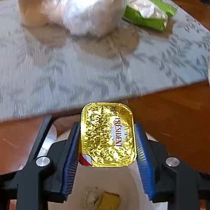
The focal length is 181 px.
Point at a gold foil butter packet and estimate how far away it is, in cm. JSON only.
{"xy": [106, 134], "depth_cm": 10.3}
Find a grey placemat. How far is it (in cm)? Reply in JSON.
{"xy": [38, 73], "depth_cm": 17.2}
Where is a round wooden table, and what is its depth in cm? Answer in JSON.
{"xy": [191, 114], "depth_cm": 16.3}
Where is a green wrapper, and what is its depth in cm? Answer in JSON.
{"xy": [148, 10], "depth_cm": 23.8}
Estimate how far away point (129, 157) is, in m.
0.096
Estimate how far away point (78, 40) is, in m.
0.215
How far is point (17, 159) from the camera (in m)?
0.117
